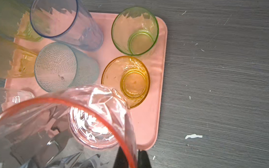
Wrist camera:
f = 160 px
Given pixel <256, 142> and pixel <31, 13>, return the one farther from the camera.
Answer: Pixel <256, 142>.
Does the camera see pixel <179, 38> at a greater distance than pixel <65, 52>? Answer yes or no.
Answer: Yes.
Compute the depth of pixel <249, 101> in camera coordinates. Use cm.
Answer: 31.9 cm.
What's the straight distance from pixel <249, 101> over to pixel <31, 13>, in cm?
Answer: 41.8 cm.
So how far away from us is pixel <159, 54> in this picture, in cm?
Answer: 35.4 cm.
